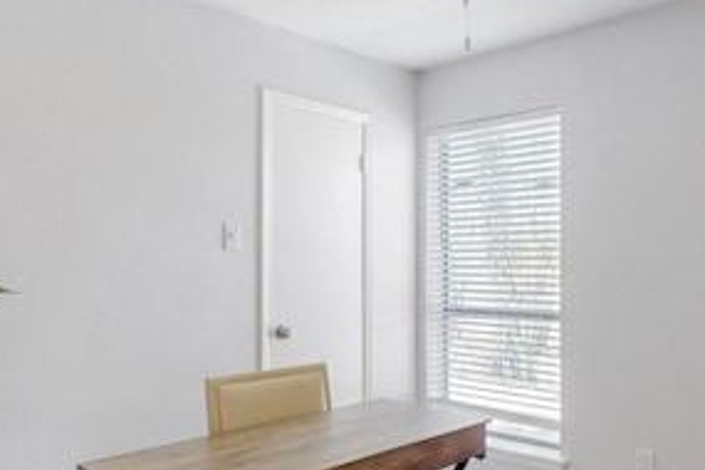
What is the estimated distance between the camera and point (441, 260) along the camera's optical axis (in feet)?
13.1

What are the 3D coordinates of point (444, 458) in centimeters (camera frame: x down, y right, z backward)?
(70, 29, -203)

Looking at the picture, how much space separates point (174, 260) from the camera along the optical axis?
3.01 meters

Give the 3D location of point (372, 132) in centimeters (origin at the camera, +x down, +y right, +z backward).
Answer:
(-57, 14, -383)

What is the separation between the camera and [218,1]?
314cm

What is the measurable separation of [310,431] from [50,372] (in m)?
1.13

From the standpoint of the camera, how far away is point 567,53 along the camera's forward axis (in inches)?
130

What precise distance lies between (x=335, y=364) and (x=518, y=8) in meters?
2.00

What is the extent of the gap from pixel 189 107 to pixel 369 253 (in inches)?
49.5

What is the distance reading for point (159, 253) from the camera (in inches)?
117

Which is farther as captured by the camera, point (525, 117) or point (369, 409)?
point (525, 117)

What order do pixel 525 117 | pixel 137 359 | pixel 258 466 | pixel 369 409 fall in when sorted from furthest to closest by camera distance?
pixel 525 117 > pixel 137 359 > pixel 369 409 > pixel 258 466

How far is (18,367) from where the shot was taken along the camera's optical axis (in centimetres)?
258

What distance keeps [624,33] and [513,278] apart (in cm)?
135

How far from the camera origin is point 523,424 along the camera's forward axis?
350cm

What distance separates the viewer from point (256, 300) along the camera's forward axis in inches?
128

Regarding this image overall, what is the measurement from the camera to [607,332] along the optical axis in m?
3.07

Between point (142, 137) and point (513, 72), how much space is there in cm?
190

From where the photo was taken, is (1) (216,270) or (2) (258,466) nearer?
(2) (258,466)

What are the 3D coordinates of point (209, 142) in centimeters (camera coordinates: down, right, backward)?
(-41, -62, -314)

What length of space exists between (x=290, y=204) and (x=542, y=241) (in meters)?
1.31

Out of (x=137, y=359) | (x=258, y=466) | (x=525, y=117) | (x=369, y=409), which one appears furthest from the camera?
(x=525, y=117)

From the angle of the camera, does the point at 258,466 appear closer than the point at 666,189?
Yes
